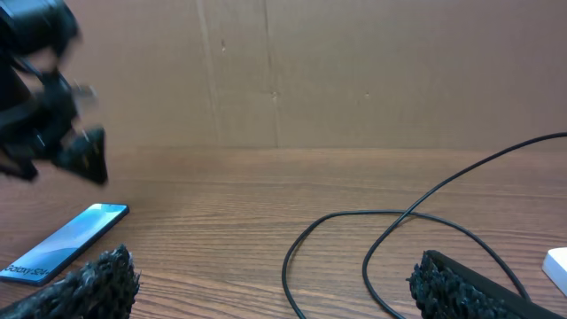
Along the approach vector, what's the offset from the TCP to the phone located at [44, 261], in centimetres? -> approximately 20.5 centimetres
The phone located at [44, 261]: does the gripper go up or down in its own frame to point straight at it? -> down
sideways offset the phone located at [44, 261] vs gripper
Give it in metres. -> 0.307 metres to the left
